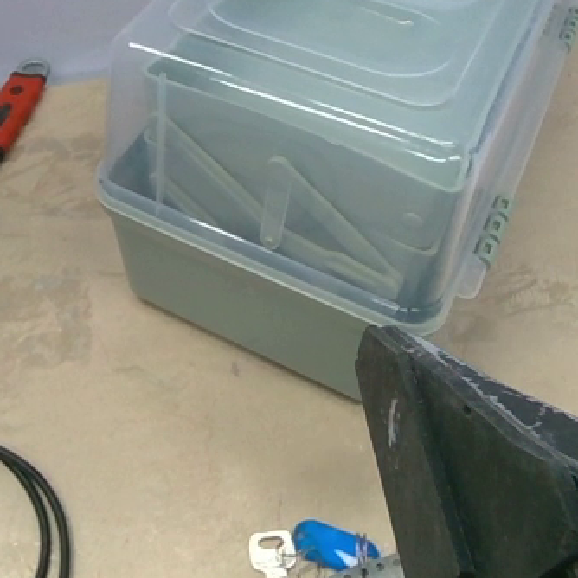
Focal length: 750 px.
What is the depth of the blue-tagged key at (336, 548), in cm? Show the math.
Actual span ≈ 4.3 cm
Endpoints: (292, 533), (369, 560)
Span in pixels = √((369 - 292)² + (560 - 533)²) = 82 px
Distance from the camera = focal length · actual span / span in pixels = 750 · 4.3 / 82 = 39.3 cm
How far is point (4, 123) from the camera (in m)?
0.631
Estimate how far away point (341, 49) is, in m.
0.363
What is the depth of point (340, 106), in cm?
33.6
